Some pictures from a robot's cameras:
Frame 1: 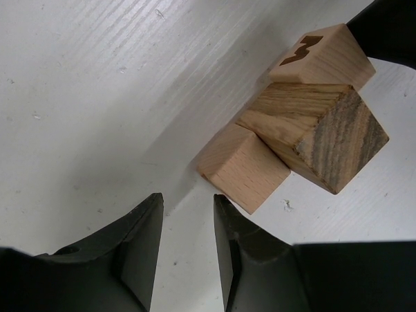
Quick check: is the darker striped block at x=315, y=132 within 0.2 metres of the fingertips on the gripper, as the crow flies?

yes

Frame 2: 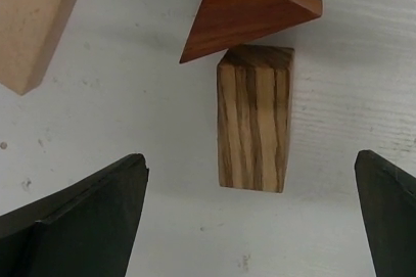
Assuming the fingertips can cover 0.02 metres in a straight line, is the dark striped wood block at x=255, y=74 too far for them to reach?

yes

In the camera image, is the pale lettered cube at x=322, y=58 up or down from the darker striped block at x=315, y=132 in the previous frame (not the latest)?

up

